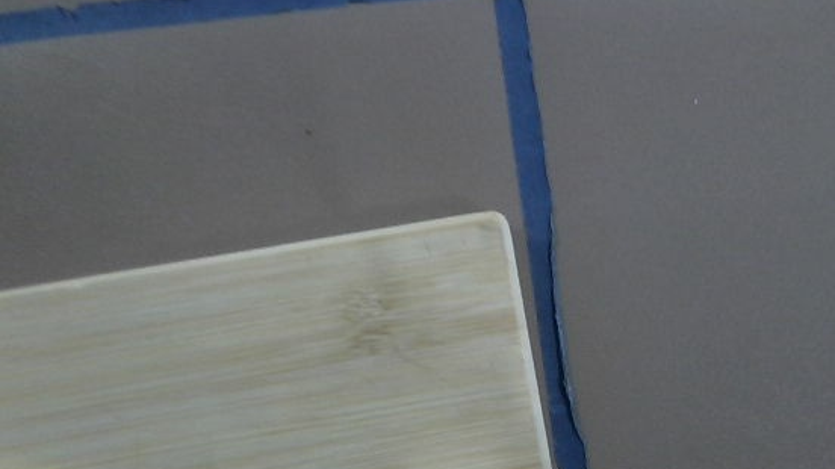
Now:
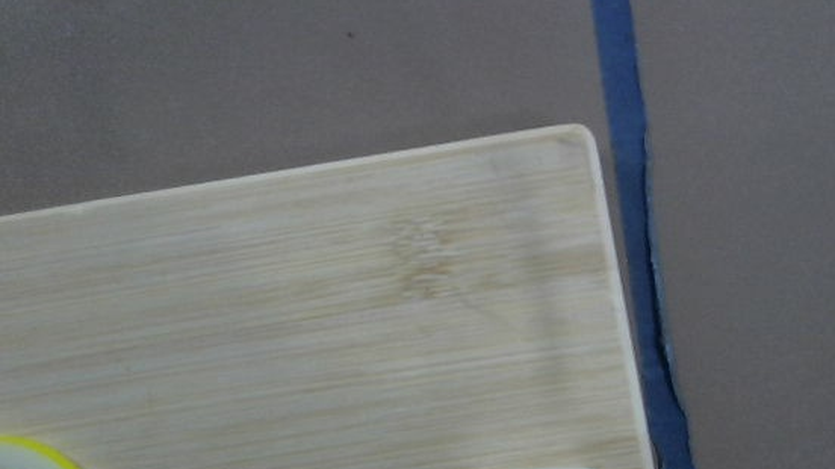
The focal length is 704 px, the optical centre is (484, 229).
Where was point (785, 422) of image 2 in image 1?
[663, 448]
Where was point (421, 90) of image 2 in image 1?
[367, 178]
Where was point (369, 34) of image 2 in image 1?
[324, 132]
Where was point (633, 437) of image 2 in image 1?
[538, 464]
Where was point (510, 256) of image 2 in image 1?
[440, 319]
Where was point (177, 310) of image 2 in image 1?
[162, 368]
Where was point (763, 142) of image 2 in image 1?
[644, 222]
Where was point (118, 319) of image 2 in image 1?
[111, 376]
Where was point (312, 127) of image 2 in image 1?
[275, 210]
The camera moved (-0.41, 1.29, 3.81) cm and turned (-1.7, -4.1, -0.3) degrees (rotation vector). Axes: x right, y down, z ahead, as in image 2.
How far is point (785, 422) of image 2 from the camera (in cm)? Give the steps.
In image 1: (663, 448)
Lens distortion: small
Without the rotation = (663, 448) rotated by (1.7, 4.1, 0.3) degrees = (715, 431)
Parallax in x = 715 - 785 = -70 px
Pixels from centre = 715 - 484 = 231 px
Depth = (focal length × move right - pixels from centre × move ahead) / parallax = (704 × (-0.41) - 231 × 3.81) / (-70) = (-288.64 - 880.11) / (-70) = -1168.75 / (-70) = 16.7 cm
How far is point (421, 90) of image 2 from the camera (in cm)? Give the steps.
In image 1: (367, 178)
Lens distortion: small
Without the rotation = (367, 178) rotated by (1.7, 4.1, 0.3) degrees = (418, 157)
Parallax in y = 157 - 90 = 67 px
Pixels from centre = 157 - 229 = -72 px
Depth = (focal length × move down - pixels from centre × move ahead) / parallax = (704 × 1.29 - (-72) × 3.81) / 67 = (908.16 - (-274.32)) / 67 = 1182.48 / 67 = 17.6 cm
